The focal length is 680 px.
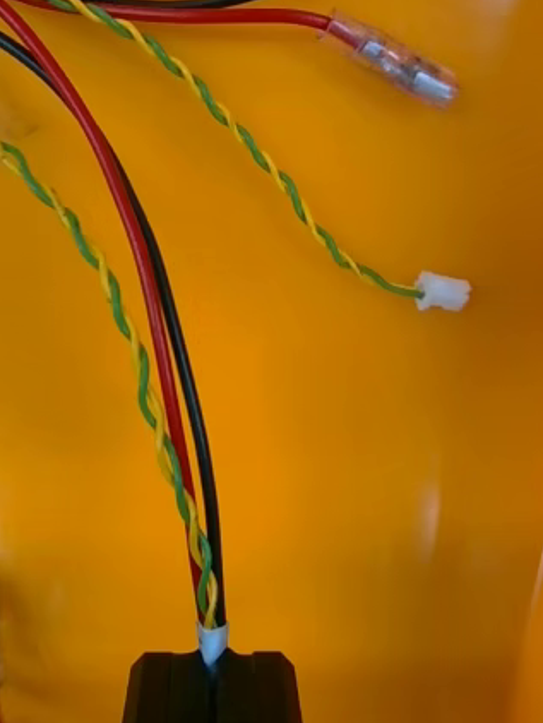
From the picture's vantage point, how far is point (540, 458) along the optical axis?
0.138m

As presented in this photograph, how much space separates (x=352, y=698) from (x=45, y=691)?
0.227 feet

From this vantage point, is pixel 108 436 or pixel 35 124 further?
pixel 108 436

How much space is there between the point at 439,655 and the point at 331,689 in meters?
0.025

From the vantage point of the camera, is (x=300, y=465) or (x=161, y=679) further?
(x=300, y=465)

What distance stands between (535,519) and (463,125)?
3.16 inches

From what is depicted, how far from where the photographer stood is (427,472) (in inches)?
5.37

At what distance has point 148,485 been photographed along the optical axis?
0.132 meters

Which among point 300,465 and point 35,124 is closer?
point 35,124

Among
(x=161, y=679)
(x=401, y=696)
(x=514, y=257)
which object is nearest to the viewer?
(x=161, y=679)

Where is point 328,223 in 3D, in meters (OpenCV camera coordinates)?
(0.010, -0.024, 0.117)

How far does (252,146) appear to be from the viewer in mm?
108

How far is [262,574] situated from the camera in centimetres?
14.2

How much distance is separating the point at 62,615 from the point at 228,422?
0.058m

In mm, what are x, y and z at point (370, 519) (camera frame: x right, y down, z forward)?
(20, 32, 139)

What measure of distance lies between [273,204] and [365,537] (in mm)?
70

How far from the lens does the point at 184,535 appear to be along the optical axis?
13.7cm

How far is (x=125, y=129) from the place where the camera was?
108 millimetres

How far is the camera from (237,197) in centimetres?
11.4

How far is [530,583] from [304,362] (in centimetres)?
7.1

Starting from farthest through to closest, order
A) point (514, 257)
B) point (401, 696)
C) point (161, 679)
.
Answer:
point (401, 696)
point (514, 257)
point (161, 679)

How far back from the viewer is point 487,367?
12.9 centimetres

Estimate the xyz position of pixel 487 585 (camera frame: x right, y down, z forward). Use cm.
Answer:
(4.5, 4.7, 14.8)
